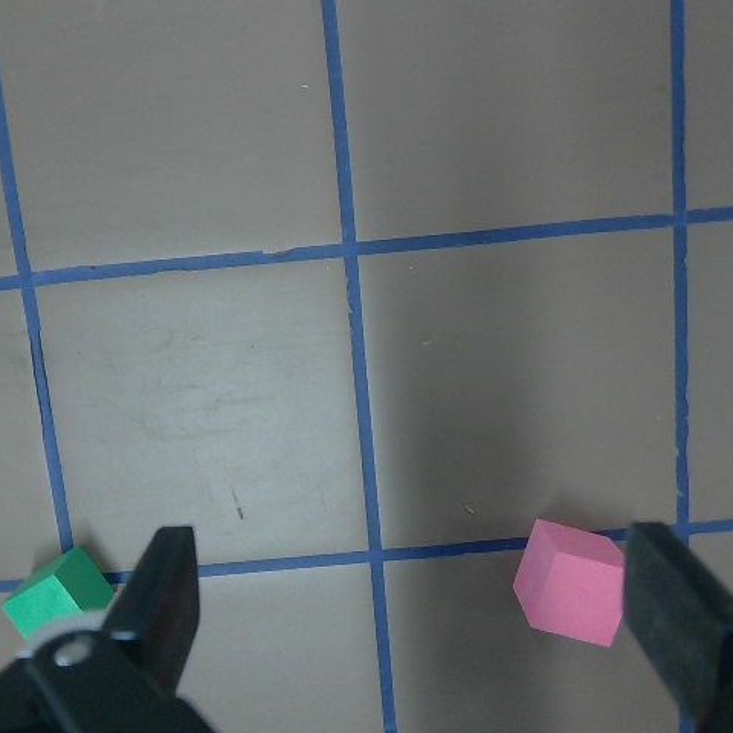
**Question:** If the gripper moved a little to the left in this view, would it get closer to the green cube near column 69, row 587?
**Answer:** yes

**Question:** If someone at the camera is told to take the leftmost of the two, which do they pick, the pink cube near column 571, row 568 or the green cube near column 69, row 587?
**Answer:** the green cube

